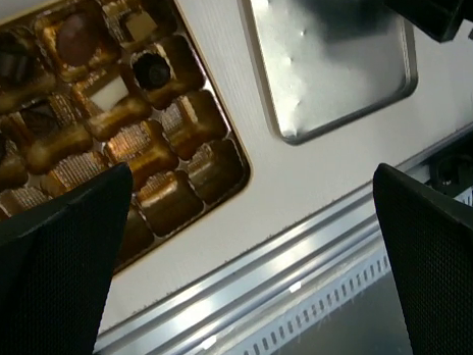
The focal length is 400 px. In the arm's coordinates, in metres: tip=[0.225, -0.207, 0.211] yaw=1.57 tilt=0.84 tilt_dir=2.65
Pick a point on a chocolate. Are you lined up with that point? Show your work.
Chocolate: pixel (152, 70)
Where the gripper would land if lowered vertically: (152, 118)
Error right in the image ~ 0.002 m
Error up in the image ~ 0.033 m
Image right, in the arm's axes = (cos(yaw), sin(yaw)) = (cos(1.57), sin(1.57)) = (0.001, 1.000)
Image up, in the arm's axes = (-sin(yaw), cos(yaw)) = (-1.000, 0.001)
Move = error right * image right + error up * image up = 0.002 * (0.001, 1.000) + 0.033 * (-1.000, 0.001) = (-0.033, 0.002) m
Target = tip + move = (0.225, -0.207) + (-0.033, 0.002) = (0.192, -0.205) m
Length of the move = sqrt((-0.033)**2 + 0.002**2) = 0.033 m
Lined up (within 0.02 m)? 0.033 >= 0.02, so no
